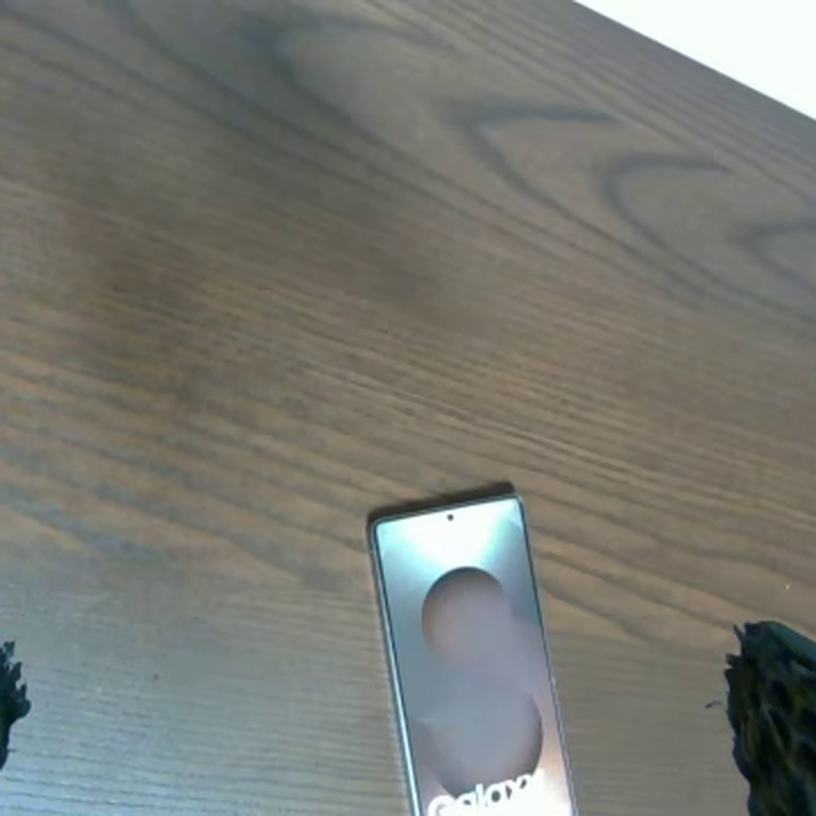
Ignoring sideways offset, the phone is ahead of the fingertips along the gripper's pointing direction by 175 mm.
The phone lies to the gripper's right.
